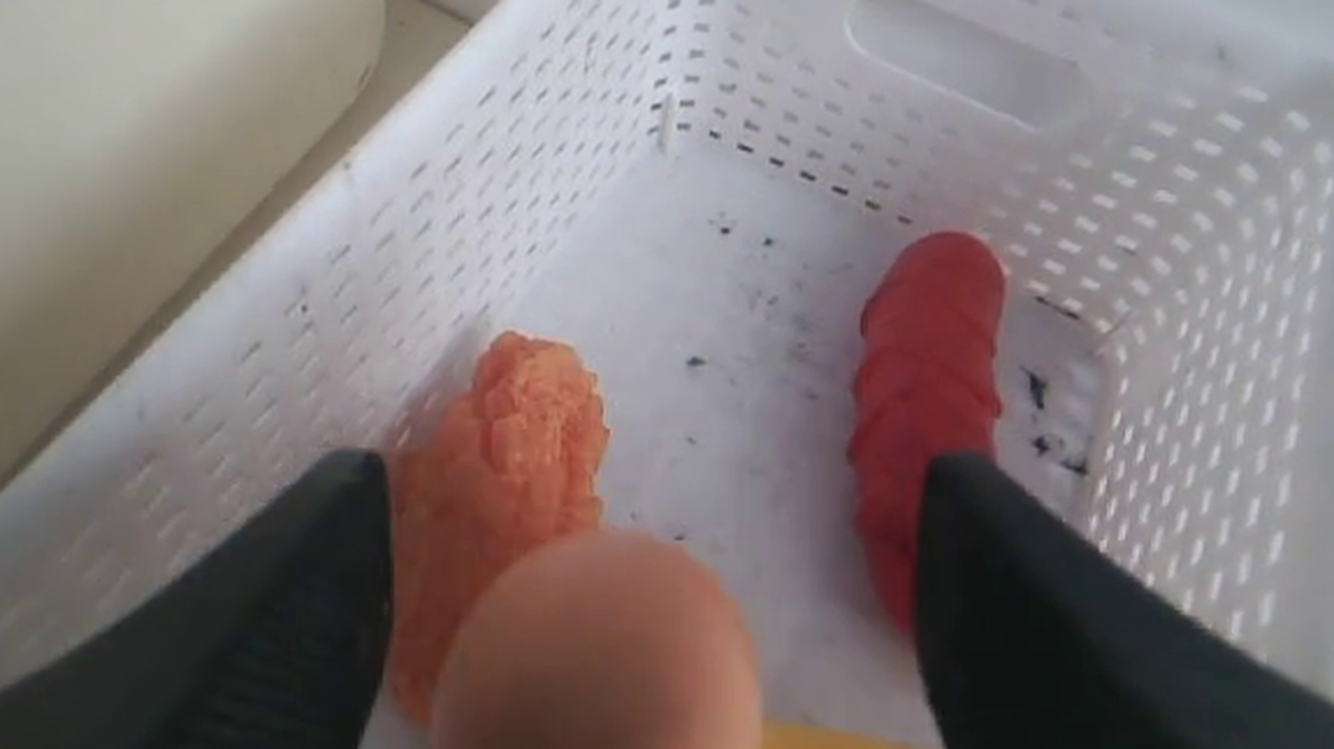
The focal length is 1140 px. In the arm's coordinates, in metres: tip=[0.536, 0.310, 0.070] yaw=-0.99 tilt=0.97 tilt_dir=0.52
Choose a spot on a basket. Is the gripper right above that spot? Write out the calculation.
Basket: at (1003, 80)
Spot straight below the gripper: (589, 736)
Error right in the picture: about 0.082 m
Error up in the picture: about 0.125 m
Picture right, in the arm's axes = (cos(yaw), sin(yaw)) = (cos(-0.99), sin(-0.99)) = (0.549, -0.836)
Picture up, in the arm's axes = (-sin(yaw), cos(yaw)) = (0.836, 0.549)
Move = error right * picture right + error up * picture up = 0.082 * (0.549, -0.836) + 0.125 * (0.836, 0.549) = (0.150, 0.000) m
New position = tip + move = (0.536, 0.310) + (0.150, 0.000) = (0.686, 0.310) m
Distance to move = sqrt(0.150^2 + 0.000^2) = 0.150 m
Lined up (within 0.02 m)? 0.150 >= 0.02, so no
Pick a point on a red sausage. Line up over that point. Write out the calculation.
Red sausage: at (926, 379)
Spot straight below the gripper: (589, 736)
Error right in the picture: about 0.065 m
Error up in the picture: about 0.065 m
Picture right, in the arm's axes = (cos(yaw), sin(yaw)) = (cos(-0.99), sin(-0.99)) = (0.549, -0.836)
Picture up, in the arm's axes = (-sin(yaw), cos(yaw)) = (0.836, 0.549)
Move = error right * picture right + error up * picture up = 0.065 * (0.549, -0.836) + 0.065 * (0.836, 0.549) = (0.090, -0.019) m
New position = tip + move = (0.536, 0.310) + (0.090, -0.019) = (0.626, 0.291) m
Distance to move = sqrt(0.090^2 + (-0.019)^2) = 0.092 m
Already lined up (within 0.02 m)? 0.092 >= 0.02, so no
